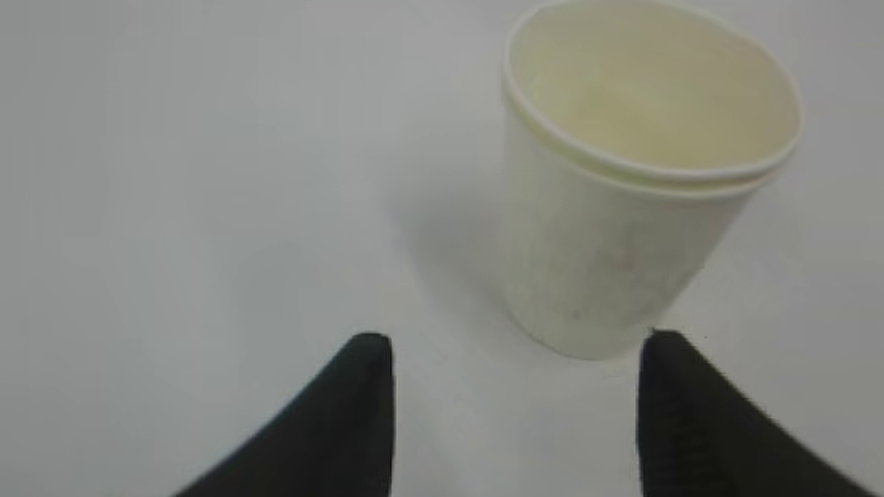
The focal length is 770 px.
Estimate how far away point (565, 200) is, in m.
0.177
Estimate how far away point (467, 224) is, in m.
0.257
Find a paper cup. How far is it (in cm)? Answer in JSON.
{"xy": [651, 117], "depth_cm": 22.6}
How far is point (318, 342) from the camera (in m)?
0.218
